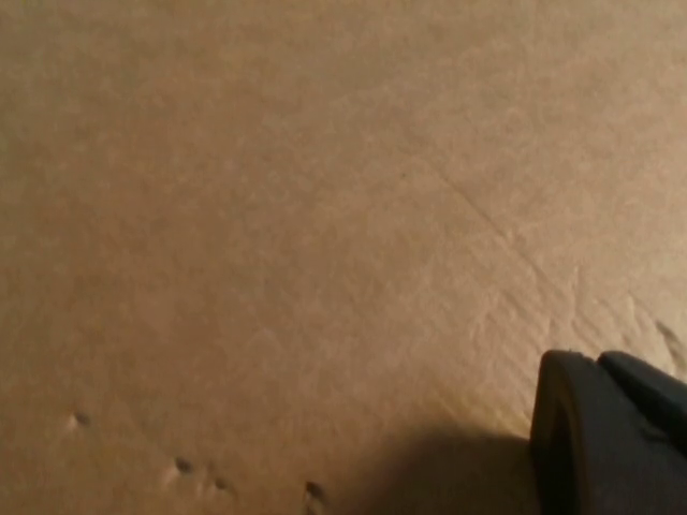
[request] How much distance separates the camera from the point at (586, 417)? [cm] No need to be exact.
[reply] 9 cm
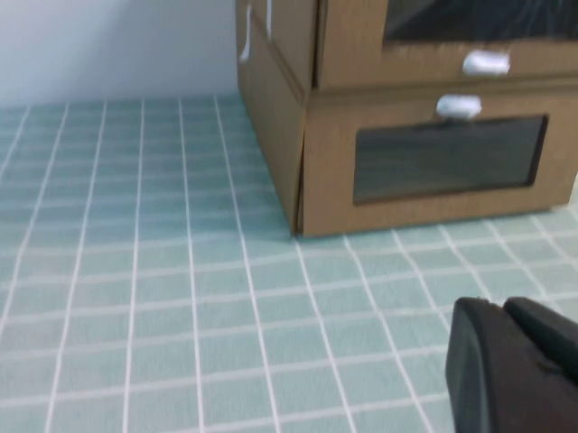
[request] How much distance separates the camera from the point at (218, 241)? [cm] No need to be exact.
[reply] 50 cm
